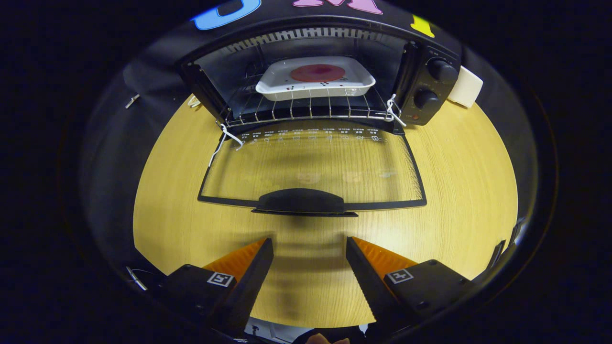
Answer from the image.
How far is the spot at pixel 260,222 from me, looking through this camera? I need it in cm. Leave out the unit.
18.9
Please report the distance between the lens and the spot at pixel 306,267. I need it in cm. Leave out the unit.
15.9
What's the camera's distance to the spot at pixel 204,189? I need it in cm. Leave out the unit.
21.9
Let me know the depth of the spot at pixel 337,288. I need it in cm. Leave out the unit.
14.2
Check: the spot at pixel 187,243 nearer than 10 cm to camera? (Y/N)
N
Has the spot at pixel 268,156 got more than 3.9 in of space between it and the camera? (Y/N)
Y
